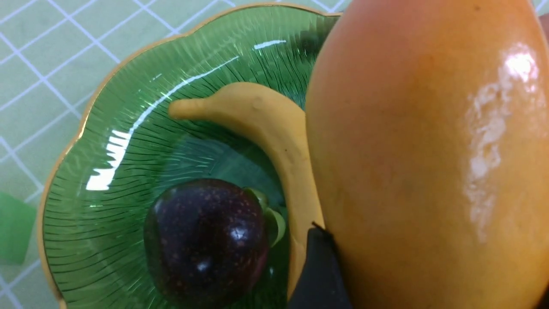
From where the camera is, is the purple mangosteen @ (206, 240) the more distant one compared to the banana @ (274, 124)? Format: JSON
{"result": false}

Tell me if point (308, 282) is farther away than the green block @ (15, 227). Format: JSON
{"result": false}

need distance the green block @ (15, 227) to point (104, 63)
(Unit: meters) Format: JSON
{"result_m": 0.158}

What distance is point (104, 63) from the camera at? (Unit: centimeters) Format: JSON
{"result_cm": 31.2}

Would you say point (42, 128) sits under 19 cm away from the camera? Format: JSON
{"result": false}

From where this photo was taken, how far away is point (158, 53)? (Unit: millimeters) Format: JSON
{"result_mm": 227}

